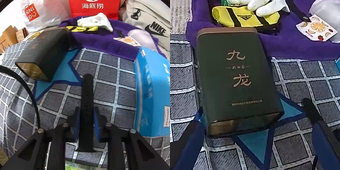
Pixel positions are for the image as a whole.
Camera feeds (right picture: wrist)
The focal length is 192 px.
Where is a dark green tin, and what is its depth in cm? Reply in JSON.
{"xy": [238, 79], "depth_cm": 19.6}
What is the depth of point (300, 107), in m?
0.267
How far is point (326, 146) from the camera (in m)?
0.089
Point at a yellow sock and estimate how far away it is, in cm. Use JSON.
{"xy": [245, 17], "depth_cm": 31.7}
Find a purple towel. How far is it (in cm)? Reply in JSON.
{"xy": [277, 42], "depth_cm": 27.8}
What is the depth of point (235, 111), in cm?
17.7
